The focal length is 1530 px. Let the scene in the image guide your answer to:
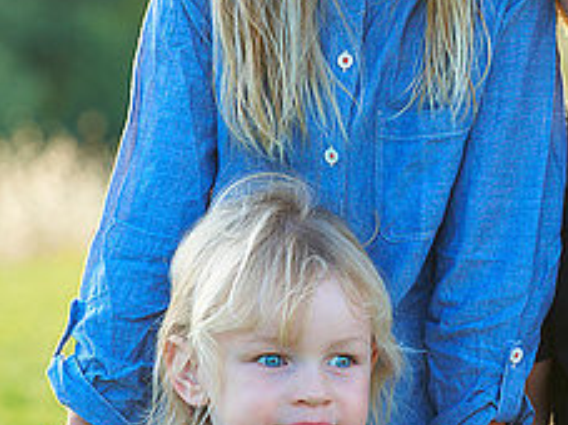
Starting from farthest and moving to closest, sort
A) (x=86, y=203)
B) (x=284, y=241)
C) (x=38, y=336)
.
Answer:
1. (x=86, y=203)
2. (x=38, y=336)
3. (x=284, y=241)

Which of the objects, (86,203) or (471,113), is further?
(86,203)

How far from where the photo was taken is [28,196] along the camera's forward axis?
41.5 ft

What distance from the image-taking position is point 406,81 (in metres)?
2.42

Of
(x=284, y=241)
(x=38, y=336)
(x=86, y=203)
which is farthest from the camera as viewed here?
(x=86, y=203)

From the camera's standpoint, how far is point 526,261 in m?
2.39

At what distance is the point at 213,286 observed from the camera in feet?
7.43

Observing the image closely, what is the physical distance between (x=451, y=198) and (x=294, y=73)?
326mm

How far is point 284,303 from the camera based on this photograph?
7.28ft

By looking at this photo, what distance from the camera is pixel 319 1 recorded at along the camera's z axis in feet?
8.11

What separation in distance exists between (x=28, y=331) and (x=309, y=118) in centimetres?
598

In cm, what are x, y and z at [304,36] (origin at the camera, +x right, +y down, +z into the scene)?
(3, -28, 243)

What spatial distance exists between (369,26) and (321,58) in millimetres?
98

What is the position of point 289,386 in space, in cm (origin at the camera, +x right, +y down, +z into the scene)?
(1, 25, 223)

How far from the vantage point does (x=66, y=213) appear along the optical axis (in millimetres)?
12364

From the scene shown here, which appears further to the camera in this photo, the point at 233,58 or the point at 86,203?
the point at 86,203

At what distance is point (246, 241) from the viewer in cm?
226

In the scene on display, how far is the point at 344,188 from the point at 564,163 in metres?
0.36

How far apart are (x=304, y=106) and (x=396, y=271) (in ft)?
0.99

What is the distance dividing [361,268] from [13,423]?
4663 millimetres

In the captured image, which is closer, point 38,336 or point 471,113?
point 471,113

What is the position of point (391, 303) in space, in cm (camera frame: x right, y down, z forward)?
(17, 14, 240)

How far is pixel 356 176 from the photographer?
2.47 meters
